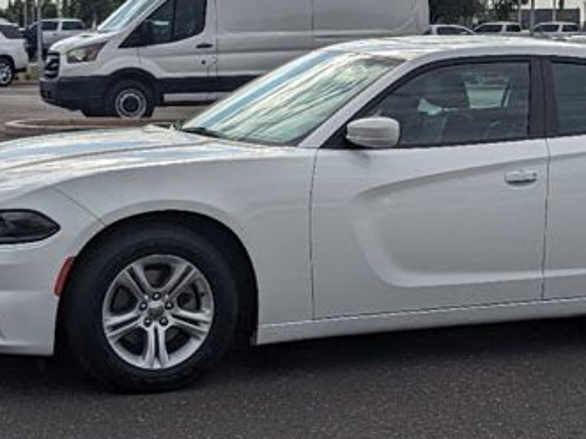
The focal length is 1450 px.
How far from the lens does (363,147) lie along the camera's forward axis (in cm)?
580

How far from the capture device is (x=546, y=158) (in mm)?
5997

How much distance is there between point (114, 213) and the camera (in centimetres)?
543

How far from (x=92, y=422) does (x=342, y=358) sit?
4.35 ft

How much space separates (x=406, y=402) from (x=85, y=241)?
1.33 metres

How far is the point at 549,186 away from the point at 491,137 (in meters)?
0.32

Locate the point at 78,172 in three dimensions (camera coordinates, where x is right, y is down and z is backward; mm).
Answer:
(-802, -177, -5491)

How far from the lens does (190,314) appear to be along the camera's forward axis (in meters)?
5.59

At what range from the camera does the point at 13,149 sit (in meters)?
6.05

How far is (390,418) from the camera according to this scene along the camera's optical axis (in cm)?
519

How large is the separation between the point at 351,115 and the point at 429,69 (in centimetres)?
45

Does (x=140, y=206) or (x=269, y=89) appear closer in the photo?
(x=140, y=206)

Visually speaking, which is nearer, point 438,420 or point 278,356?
point 438,420

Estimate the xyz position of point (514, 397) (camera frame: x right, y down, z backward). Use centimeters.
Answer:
(84, 67, -546)

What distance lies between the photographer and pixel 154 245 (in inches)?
216

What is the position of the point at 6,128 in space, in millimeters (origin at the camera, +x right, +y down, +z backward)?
(-3780, -1210, -19362)

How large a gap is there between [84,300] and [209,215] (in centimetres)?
57

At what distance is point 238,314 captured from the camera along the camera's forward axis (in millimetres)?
5670

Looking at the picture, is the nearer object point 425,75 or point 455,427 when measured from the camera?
point 455,427

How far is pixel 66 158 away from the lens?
574 centimetres

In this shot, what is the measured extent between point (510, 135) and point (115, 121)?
13741 millimetres
